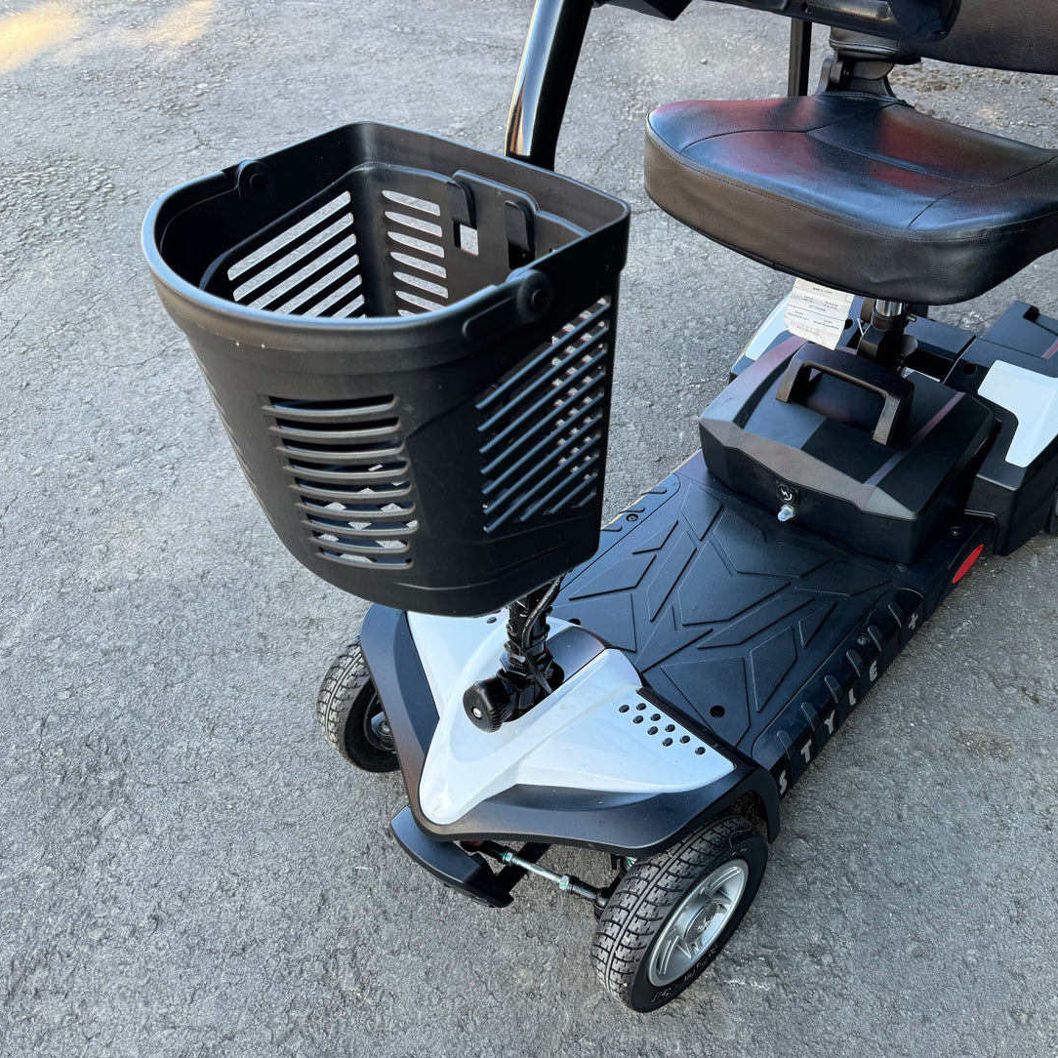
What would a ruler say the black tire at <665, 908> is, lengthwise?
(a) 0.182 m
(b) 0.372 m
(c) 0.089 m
(a) 0.182 m
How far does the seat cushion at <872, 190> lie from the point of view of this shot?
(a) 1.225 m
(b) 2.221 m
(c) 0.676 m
(a) 1.225 m
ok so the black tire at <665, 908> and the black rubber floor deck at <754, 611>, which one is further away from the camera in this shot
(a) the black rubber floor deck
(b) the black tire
(a) the black rubber floor deck
